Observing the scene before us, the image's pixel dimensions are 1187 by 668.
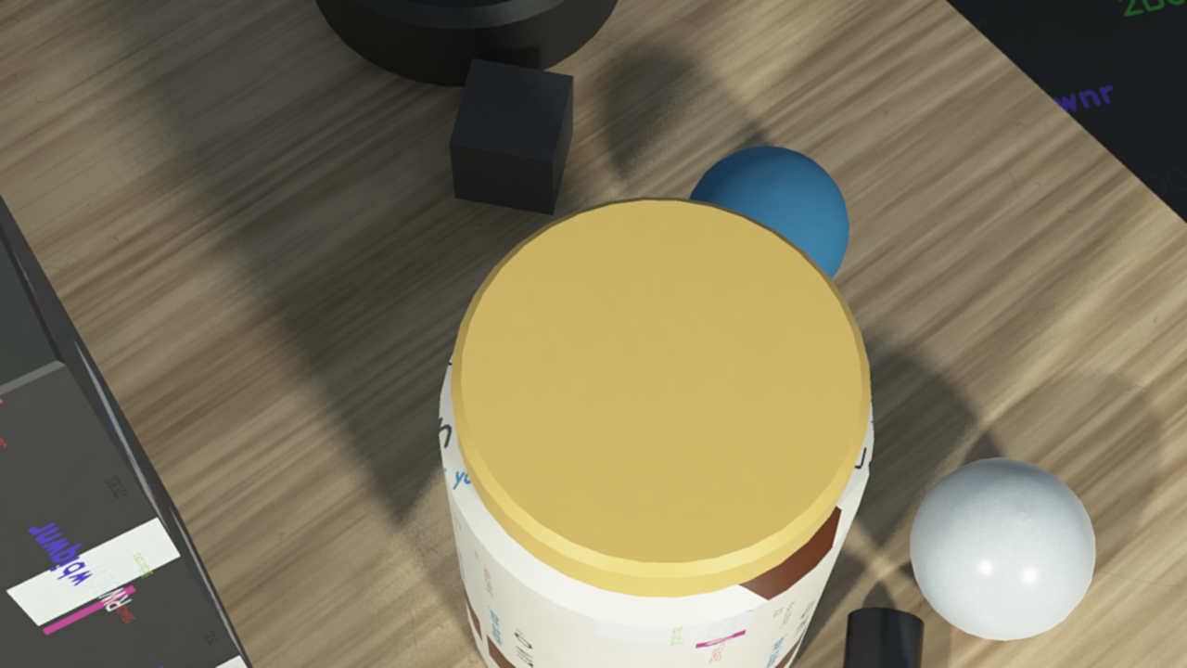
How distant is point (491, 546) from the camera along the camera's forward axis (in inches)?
12.63

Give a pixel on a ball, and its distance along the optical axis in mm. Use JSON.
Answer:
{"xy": [1002, 548], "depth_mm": 389}

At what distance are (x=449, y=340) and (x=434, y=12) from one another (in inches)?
3.46

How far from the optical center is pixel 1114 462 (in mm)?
444

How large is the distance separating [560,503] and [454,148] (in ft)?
0.56

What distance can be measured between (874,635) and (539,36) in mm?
186

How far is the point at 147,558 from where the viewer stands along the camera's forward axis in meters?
0.30

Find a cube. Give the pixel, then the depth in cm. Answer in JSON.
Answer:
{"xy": [512, 136], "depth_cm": 45.3}

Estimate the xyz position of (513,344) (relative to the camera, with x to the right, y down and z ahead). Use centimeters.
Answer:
(-1.5, 0.2, 31.8)

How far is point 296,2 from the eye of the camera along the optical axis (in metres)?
0.51

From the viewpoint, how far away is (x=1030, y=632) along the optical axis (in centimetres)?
40.0

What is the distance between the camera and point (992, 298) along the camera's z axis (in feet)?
1.52

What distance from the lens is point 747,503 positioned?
305mm

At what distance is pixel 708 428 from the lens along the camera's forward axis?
31.1 centimetres

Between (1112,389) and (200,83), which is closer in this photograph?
(1112,389)

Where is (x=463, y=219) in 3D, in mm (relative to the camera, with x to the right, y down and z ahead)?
(-36, -31, 473)

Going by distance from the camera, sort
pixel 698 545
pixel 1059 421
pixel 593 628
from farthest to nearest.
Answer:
pixel 1059 421 > pixel 593 628 > pixel 698 545

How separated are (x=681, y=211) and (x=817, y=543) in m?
0.07

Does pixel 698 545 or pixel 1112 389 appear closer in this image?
pixel 698 545
